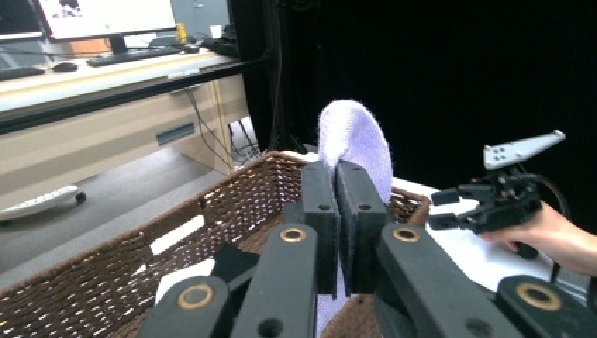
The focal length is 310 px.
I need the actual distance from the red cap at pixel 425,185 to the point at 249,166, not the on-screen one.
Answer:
I can't tell, because I don't see any red cap.
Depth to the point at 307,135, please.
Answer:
6.0 feet
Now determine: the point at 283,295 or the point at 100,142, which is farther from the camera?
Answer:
the point at 100,142
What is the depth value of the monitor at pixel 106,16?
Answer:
5.1 feet
